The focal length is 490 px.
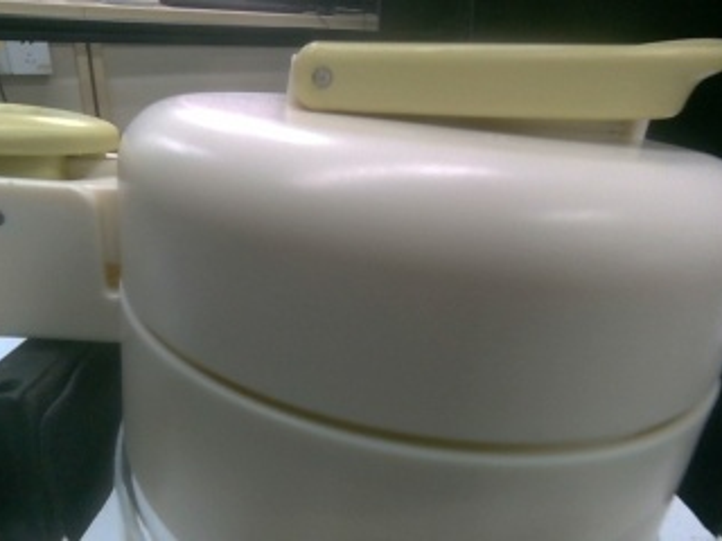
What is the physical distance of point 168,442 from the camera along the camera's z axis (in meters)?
0.060

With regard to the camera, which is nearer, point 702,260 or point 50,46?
point 702,260

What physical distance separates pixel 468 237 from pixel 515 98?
0.023 m

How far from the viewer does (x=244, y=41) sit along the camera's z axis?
1.263 metres

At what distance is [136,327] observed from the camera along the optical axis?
59 millimetres

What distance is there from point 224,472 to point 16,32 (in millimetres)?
1310

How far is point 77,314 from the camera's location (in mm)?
67

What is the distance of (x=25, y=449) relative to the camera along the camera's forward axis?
0.058 meters

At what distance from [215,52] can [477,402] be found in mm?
1496

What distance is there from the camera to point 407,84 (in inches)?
2.34

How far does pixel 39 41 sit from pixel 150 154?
130.7cm

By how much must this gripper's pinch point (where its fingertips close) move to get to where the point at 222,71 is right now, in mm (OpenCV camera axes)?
(-403, -583, 1262)

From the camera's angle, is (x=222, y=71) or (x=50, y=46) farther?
(x=222, y=71)

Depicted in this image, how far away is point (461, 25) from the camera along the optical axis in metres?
1.149

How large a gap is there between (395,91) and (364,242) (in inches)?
0.97

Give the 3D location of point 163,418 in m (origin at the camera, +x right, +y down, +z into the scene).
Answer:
(-0.025, 0.019, 0.059)

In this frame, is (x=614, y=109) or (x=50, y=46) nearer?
(x=614, y=109)

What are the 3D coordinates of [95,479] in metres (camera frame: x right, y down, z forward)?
(-0.040, 0.032, 0.071)

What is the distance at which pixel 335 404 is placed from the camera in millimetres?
50

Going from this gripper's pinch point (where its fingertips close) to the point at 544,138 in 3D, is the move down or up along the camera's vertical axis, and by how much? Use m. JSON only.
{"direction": "up", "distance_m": 0.022}

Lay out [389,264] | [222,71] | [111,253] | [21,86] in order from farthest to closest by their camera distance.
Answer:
[222,71] → [21,86] → [111,253] → [389,264]

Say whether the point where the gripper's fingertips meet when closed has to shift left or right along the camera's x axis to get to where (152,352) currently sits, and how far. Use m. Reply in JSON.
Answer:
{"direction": "left", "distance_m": 0.026}

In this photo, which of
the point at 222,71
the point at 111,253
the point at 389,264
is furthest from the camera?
the point at 222,71

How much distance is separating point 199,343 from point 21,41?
4.327ft

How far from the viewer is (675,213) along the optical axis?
1.92 inches

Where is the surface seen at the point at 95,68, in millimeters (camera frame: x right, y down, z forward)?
(-669, -510, 1169)

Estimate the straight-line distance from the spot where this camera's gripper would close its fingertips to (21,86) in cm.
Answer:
132.4
